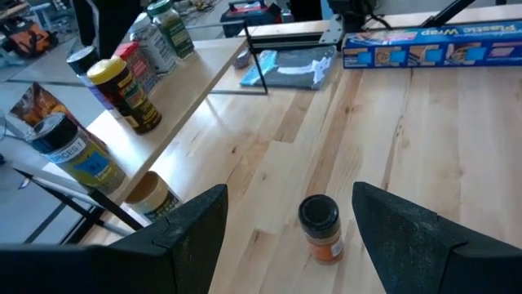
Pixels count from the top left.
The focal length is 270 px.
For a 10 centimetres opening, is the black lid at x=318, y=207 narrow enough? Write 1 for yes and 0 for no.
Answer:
1
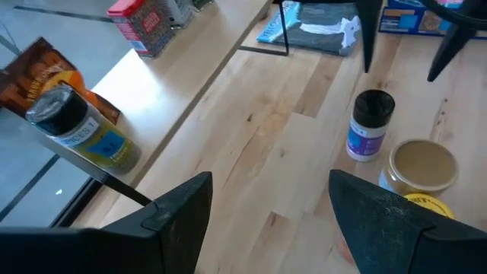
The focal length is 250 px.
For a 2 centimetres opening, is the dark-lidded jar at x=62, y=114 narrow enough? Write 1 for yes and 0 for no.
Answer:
0
